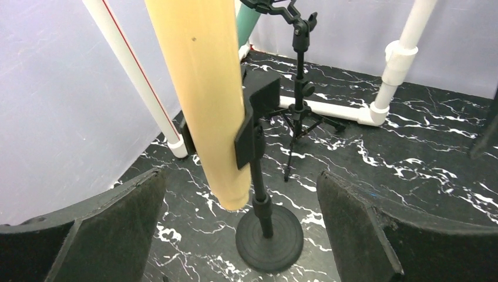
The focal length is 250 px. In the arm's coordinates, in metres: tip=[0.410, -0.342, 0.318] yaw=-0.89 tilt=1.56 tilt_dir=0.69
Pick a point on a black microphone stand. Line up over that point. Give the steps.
Black microphone stand: at (299, 111)
Spot straight below the gripper: (240, 173)
Offset right in the image ≈ 0.072 m
Offset up in the image ≈ 0.244 m
Image right, in the arm's axes = (cos(yaw), sin(yaw)) = (cos(-0.89), sin(-0.89)) = (0.629, -0.777)
Image up, in the arm's axes = (-sin(yaw), cos(yaw)) = (0.777, 0.629)
Move = offset right × image right + offset up × image up = 0.072 × (0.629, -0.777) + 0.244 × (0.777, 0.629) = (0.235, 0.098) m
New position = tip + move = (0.410, -0.342) + (0.235, 0.098) = (0.645, -0.244) m
Distance to move = √(0.235² + 0.098²) = 0.255 m
Lined up to begin with (within 0.02 m)? 0.255 ≥ 0.02, so no
